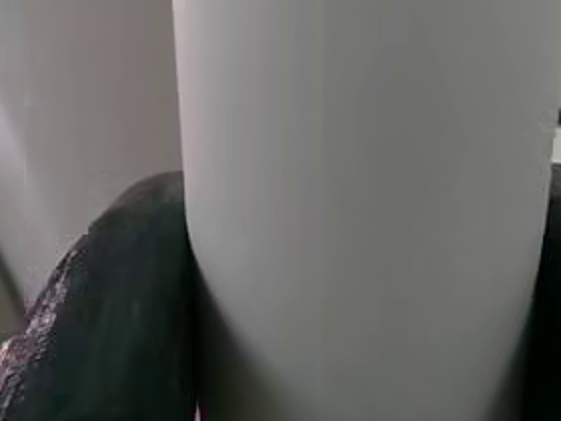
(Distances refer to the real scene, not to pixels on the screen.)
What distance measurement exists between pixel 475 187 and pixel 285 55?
0.062ft

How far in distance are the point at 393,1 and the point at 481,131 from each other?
1.3 centimetres

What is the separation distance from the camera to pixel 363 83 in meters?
0.061

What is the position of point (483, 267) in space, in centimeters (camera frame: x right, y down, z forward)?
(1.7, 0.5, 6.8)

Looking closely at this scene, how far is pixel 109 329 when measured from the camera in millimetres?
65

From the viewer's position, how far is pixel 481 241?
0.067 m

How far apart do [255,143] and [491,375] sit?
30 millimetres

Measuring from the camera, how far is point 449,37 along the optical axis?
61 millimetres

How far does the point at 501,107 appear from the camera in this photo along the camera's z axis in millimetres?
64

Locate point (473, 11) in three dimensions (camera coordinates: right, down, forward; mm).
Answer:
(15, -15, 60)

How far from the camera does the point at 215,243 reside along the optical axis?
7.1 cm

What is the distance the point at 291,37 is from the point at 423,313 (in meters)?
0.025

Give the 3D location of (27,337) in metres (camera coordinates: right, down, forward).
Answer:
(-0.020, 0.010, 0.065)

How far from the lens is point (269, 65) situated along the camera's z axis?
0.063m

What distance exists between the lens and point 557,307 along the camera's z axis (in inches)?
2.88

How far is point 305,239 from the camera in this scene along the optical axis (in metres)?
0.066
